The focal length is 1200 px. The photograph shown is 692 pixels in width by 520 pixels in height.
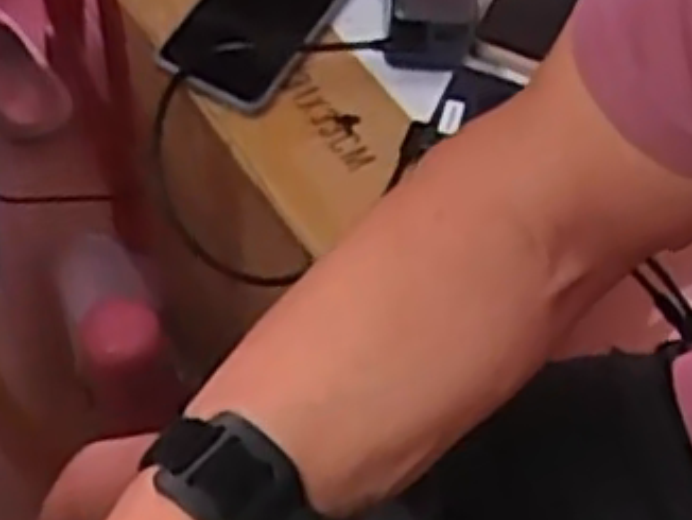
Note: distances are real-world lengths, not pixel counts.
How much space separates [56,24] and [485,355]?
97.4 cm

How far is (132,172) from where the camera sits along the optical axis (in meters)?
1.128

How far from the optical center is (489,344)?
0.418 m

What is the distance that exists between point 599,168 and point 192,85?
1.287 feet

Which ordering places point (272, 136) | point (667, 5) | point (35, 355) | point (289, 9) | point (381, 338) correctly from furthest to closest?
1. point (35, 355)
2. point (289, 9)
3. point (272, 136)
4. point (381, 338)
5. point (667, 5)

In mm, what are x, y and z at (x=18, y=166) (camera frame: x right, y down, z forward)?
(-332, -94, 1222)

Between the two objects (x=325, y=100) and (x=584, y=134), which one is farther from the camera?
(x=325, y=100)

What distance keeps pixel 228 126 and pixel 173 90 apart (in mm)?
42

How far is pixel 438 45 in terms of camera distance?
74.6 centimetres

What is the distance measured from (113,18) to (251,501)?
2.429 ft

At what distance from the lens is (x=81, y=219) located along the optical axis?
3.757ft

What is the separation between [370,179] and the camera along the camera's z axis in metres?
0.722

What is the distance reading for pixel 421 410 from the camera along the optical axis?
40.7 cm

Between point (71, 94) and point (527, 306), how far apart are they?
0.997 meters

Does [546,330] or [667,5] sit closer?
[667,5]

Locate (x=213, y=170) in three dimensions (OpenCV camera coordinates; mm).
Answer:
(-82, -55, 742)

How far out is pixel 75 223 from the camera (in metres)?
1.141

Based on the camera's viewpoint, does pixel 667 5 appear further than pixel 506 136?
No

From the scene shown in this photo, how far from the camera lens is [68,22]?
4.226ft

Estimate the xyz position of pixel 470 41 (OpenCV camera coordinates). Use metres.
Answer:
(0.078, -0.138, 0.764)

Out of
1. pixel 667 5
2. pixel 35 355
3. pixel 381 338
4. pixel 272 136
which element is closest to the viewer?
pixel 667 5

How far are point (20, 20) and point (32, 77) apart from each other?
143 mm

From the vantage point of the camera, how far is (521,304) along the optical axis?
0.421 meters
